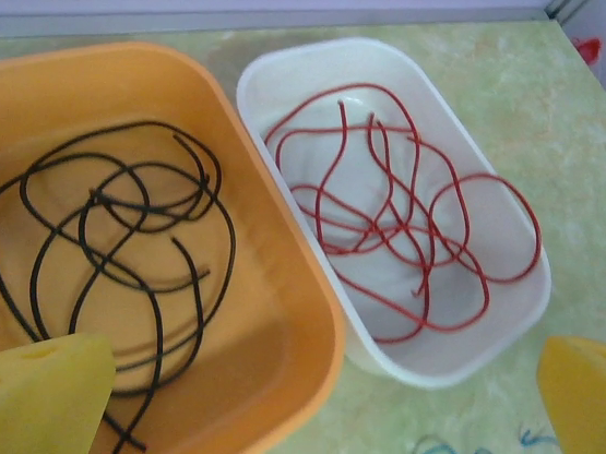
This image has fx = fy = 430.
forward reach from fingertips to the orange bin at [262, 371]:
4.3in
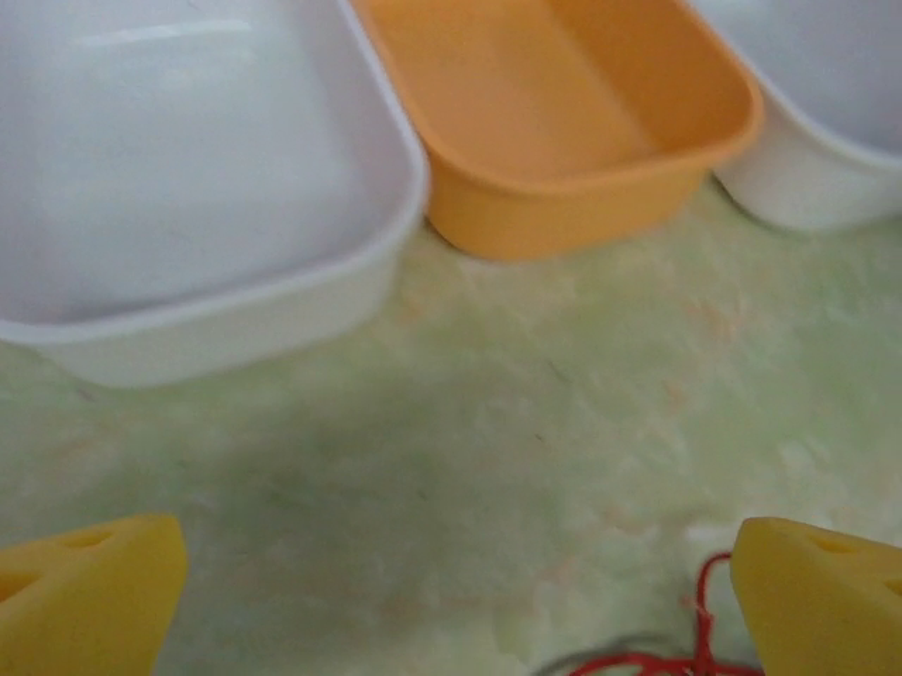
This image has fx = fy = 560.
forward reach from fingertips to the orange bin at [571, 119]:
10.7in
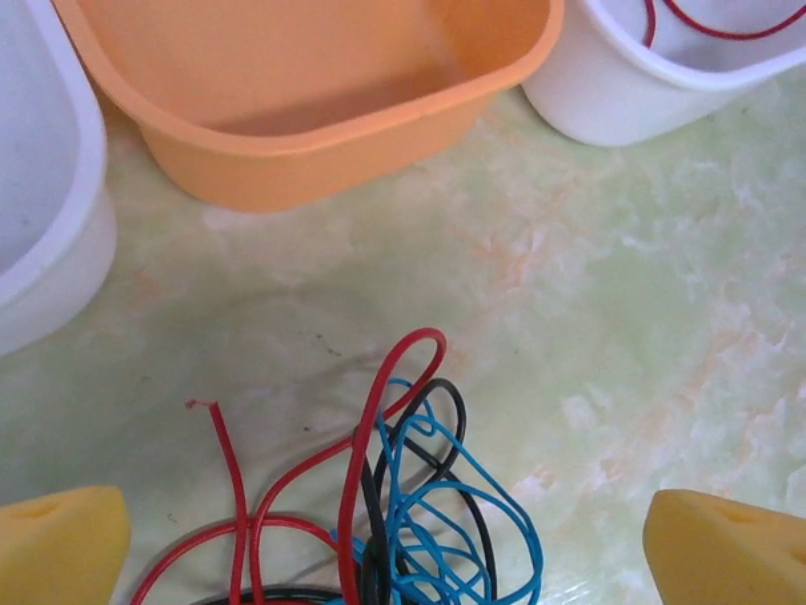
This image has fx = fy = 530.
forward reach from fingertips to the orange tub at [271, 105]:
6.4in
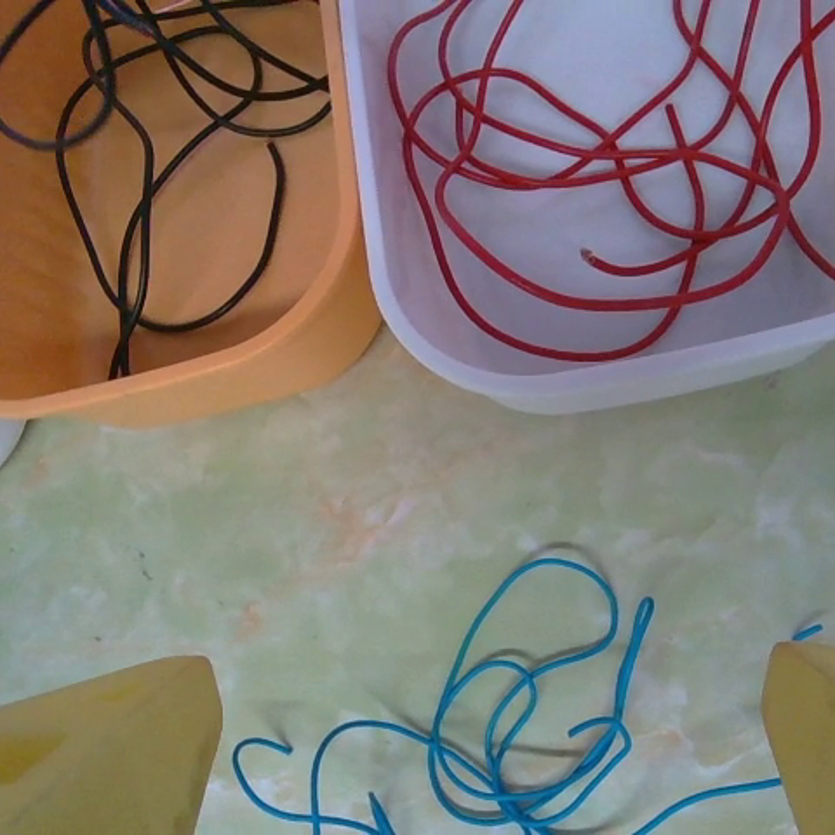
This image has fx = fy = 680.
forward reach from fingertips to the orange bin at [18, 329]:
7.2in
